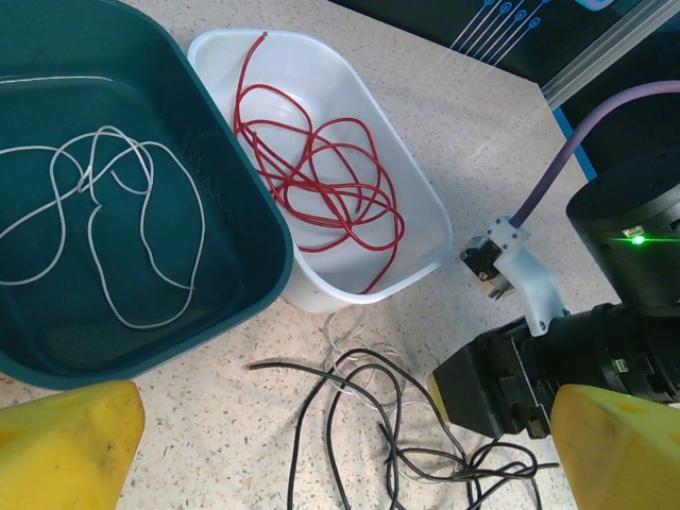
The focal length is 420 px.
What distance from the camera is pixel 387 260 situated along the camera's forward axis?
385 mm

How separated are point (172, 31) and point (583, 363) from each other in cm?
43.1

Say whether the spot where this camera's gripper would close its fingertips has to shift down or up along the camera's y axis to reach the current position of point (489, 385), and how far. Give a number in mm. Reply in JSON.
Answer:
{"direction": "down", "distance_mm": 49}

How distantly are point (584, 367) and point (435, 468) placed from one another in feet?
0.503

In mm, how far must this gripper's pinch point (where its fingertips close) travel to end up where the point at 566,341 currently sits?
194

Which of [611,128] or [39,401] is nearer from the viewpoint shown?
[39,401]

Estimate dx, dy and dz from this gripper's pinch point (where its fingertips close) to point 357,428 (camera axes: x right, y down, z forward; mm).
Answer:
(12, 94, 210)

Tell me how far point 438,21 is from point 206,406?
0.628m

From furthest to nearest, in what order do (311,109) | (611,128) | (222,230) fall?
1. (611,128)
2. (311,109)
3. (222,230)

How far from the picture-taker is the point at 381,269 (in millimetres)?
377

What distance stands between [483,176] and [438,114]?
4.15 inches

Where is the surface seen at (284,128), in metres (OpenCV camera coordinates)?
(-0.053, -0.121, 0.397)

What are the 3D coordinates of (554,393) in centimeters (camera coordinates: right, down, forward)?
(12.5, 8.1, 24.0)

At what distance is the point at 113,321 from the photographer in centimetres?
25.1

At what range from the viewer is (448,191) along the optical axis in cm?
49.1

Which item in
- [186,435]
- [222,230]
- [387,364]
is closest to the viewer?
[186,435]

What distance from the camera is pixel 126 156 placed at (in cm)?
30.0

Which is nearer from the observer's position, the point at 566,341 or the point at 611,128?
the point at 566,341

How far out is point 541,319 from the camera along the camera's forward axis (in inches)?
9.83

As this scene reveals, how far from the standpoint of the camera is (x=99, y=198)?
0.914 ft

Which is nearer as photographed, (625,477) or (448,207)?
(625,477)

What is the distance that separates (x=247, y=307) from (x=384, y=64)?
17.27 inches

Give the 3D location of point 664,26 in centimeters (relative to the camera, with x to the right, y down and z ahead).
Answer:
(53.3, -37.5, 67.5)

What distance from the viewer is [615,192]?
0.627 ft

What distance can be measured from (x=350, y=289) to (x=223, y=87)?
208 mm

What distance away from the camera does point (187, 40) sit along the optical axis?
15.40 inches

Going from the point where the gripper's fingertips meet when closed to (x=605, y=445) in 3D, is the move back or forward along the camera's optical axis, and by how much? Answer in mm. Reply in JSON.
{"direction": "back", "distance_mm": 17}
